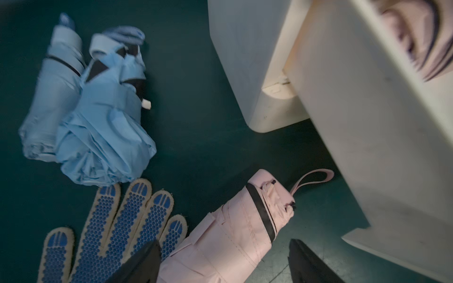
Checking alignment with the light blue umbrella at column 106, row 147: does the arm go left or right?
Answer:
left
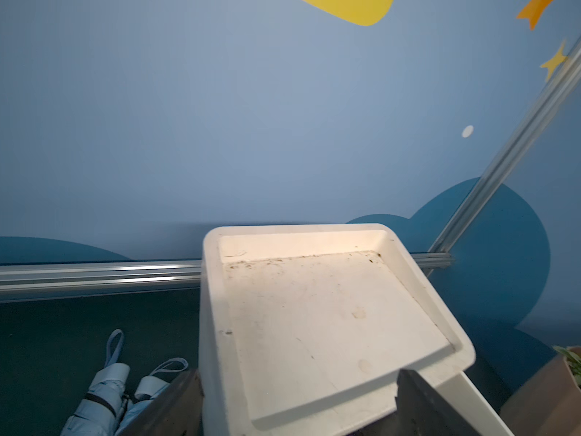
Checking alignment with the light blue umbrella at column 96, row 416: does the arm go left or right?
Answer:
left
